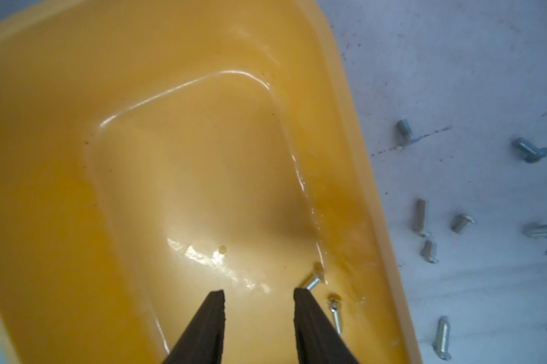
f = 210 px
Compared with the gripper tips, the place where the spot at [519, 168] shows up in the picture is higher.
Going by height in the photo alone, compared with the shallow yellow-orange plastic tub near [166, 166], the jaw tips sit lower.
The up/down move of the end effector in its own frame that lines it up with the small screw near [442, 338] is 7.2 cm down.
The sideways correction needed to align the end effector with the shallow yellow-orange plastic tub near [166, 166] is 6.4 cm to the left.
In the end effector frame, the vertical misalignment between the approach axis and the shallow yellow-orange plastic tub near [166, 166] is 3.3 cm up.
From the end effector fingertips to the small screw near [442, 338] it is 15.2 cm.
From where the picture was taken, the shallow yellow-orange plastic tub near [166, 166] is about 14.5 cm away.
